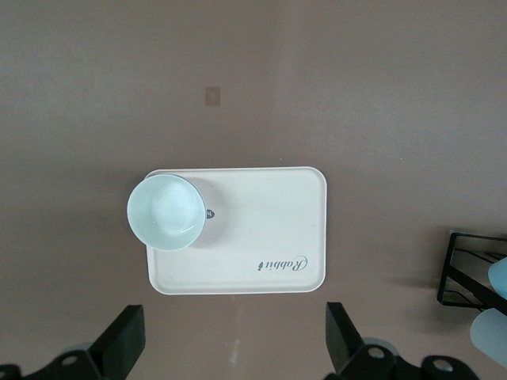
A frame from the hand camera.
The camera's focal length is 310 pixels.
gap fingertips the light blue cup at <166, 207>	368 mm
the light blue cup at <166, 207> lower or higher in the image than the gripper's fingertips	higher
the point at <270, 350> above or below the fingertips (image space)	below
